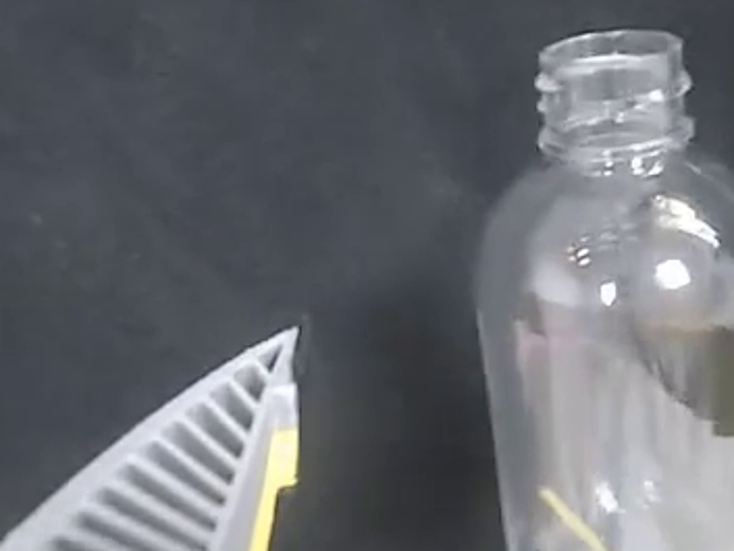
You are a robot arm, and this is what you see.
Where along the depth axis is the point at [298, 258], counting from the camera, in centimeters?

15.2 centimeters.

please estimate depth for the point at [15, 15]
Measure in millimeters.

136 millimeters.

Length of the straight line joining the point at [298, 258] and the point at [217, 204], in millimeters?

15 millimeters.

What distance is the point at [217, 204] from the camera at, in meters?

0.148 meters.

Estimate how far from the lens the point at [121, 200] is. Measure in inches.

5.8 inches.

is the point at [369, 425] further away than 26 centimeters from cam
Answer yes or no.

No.

